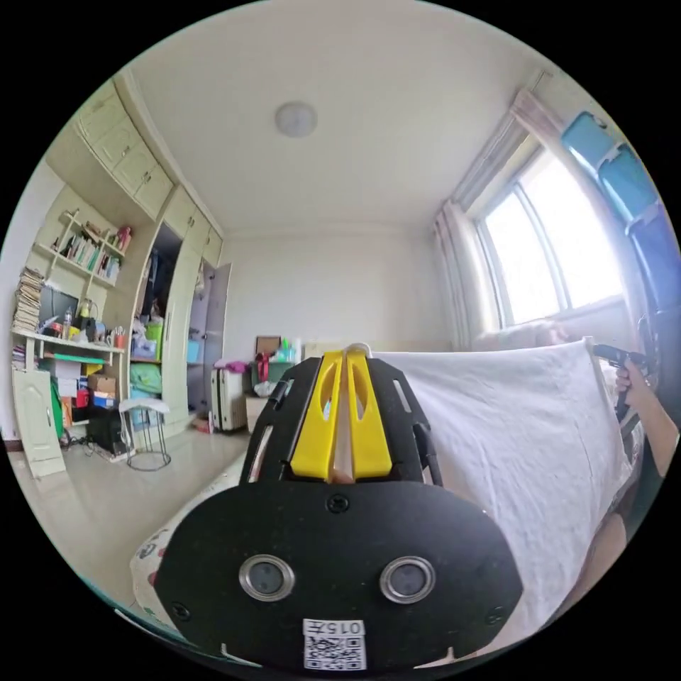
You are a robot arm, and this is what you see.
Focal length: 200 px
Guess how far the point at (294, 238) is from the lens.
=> 11.8 ft
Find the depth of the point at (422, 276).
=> 11.9 ft
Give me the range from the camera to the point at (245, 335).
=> 10.9 ft
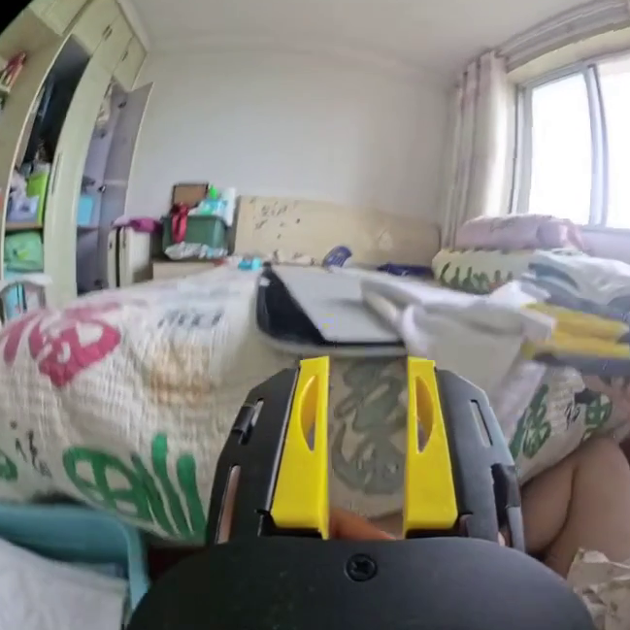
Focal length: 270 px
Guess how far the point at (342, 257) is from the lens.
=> 11.1 ft
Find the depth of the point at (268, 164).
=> 10.6 ft
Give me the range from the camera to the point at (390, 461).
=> 1.0 ft
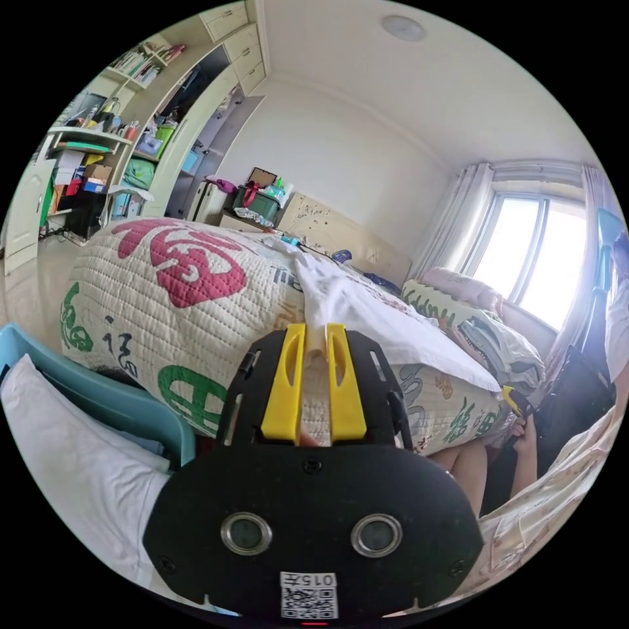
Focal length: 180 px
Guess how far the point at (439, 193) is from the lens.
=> 9.4 ft
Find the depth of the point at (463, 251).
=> 8.0 ft
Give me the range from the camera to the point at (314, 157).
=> 8.3 ft
